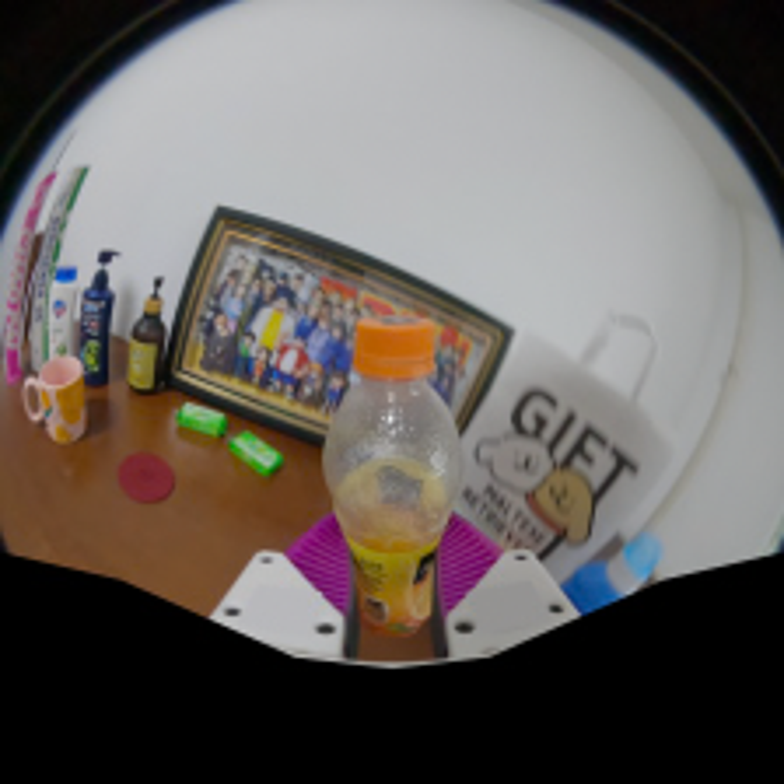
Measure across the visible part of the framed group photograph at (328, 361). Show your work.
Physical span ≈ 33.5 cm
Edge pixels: (301, 434), (368, 257)
Span in pixels = √((368 − 301)² + (434 − 257)²) = 189 px
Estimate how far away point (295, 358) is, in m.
0.519
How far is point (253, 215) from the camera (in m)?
0.418
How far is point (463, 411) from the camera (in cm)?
59.9
